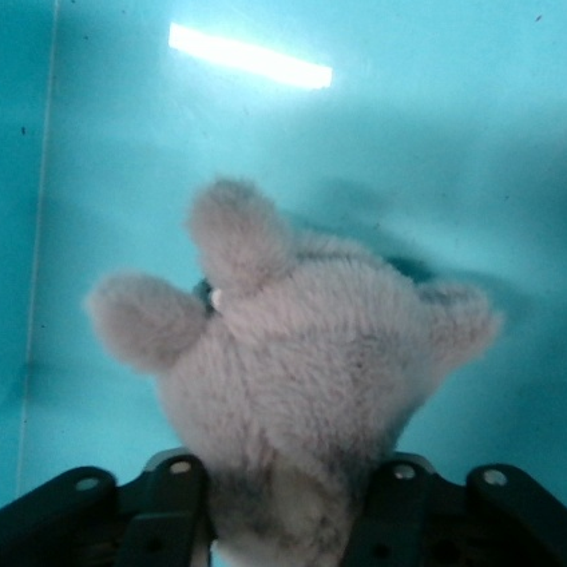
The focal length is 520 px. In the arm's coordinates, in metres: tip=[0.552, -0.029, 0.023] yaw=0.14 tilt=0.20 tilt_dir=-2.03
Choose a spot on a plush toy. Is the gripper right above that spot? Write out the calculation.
Plush toy: at (294, 365)
Where the gripper would land: (301, 402)
Error right in the image ≈ 0.011 m
Error up in the image ≈ 0.052 m
Image right, in the arm's axes = (cos(yaw), sin(yaw)) = (cos(0.14), sin(0.14)) = (0.990, 0.140)
Image up, in the arm's axes = (-sin(yaw), cos(yaw)) = (-0.140, 0.990)
Move = error right × image right + error up × image up = 0.011 × (0.990, 0.140) + 0.052 × (-0.140, 0.990) = (0.004, 0.053) m
New position = tip + move = (0.552, -0.029) + (0.004, 0.053) = (0.556, 0.024) m
Distance to move = √(0.004² + 0.053²) = 0.053 m
Lined up (within 0.02 m)? 0.053 ≥ 0.02, so no
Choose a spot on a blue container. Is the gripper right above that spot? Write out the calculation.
Blue container: at (506, 106)
Where the gripper would land: (301, 402)
Error right in the image ≈ 0.065 m
Error up in the image ≈ 0.104 m
Image right, in the arm's axes = (cos(yaw), sin(yaw)) = (cos(0.14), sin(0.14)) = (0.990, 0.140)
Image up, in the arm's axes = (-sin(yaw), cos(yaw)) = (-0.140, 0.990)
Move = error right × image right + error up × image up = 0.065 × (0.990, 0.140) + 0.104 × (-0.140, 0.990) = (0.050, 0.112) m
New position = tip + move = (0.552, -0.029) + (0.050, 0.112) = (0.602, 0.083) m
Distance to move = √(0.050² + 0.112²) = 0.123 m
Lined up (within 0.02 m)? 0.123 ≥ 0.02, so no
